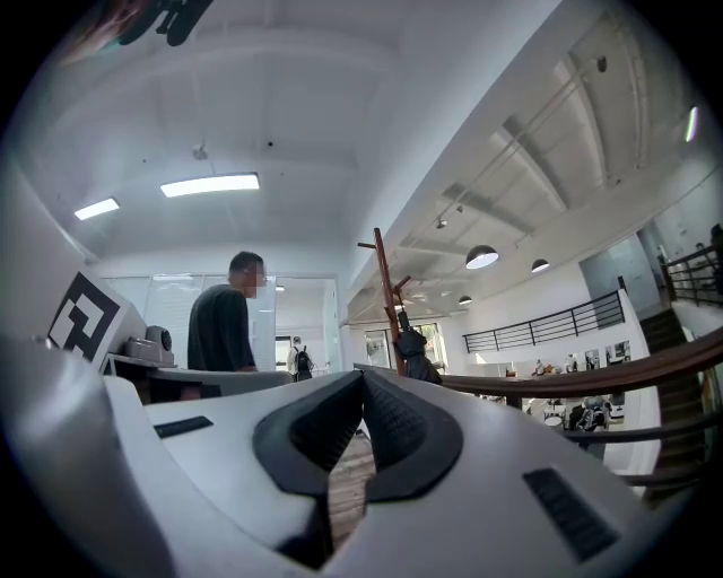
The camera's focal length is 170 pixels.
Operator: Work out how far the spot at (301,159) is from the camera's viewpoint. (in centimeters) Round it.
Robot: 202 centimeters from the camera.
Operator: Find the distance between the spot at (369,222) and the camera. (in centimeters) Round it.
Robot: Approximately 195 centimeters.
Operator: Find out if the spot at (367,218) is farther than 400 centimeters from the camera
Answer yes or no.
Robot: No
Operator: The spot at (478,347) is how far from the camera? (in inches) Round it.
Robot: About 219 inches.
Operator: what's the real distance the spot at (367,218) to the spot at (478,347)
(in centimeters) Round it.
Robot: 637 centimeters
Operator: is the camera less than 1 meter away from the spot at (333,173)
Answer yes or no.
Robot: No
